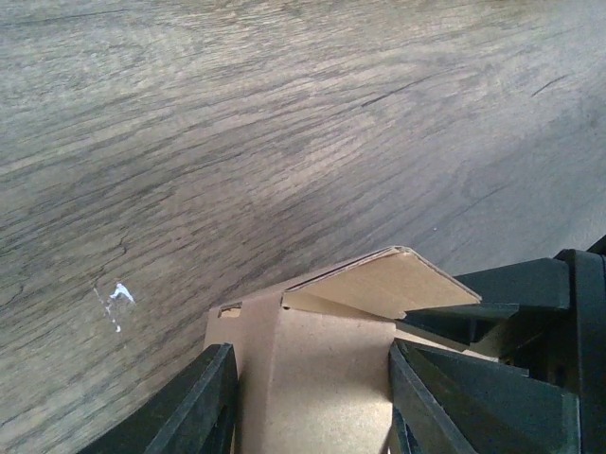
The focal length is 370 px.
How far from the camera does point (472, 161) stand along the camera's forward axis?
0.962 feet

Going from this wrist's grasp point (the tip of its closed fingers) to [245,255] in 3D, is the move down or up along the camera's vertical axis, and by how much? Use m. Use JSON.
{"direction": "up", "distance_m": 0.020}

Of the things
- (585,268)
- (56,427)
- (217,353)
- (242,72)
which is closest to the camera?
(217,353)

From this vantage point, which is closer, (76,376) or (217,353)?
(217,353)

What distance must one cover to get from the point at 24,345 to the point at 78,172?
8.3 centimetres

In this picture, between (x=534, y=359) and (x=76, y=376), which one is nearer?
(x=534, y=359)

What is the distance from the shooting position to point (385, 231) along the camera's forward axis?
0.250 meters

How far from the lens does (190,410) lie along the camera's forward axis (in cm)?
6.5

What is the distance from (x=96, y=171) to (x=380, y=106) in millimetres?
187

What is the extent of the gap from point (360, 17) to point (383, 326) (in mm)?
254

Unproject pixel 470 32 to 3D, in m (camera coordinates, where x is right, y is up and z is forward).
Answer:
(0.141, 0.171, 0.317)

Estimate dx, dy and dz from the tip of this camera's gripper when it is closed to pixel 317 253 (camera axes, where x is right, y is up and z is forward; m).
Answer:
(0.006, 0.021, 0.132)

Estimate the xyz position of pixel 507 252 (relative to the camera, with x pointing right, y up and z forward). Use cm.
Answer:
(16.1, -1.7, 29.4)

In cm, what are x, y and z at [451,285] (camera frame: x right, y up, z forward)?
(4.3, -1.6, 10.9)

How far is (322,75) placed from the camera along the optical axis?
249 millimetres

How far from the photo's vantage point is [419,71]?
28.6cm

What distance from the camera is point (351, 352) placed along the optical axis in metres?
0.087

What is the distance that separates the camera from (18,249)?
167mm

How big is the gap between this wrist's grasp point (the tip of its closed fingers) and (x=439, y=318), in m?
0.058

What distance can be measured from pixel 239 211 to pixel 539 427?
0.537 ft

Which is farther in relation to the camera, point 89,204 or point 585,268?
point 89,204

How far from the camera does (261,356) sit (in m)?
0.087

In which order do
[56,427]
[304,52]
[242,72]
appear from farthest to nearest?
[304,52] → [242,72] → [56,427]

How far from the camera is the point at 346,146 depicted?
24.7 centimetres

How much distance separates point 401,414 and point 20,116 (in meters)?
0.207

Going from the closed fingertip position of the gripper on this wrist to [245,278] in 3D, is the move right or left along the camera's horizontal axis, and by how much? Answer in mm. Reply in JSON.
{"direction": "left", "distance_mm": 35}

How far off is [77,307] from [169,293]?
0.041 meters
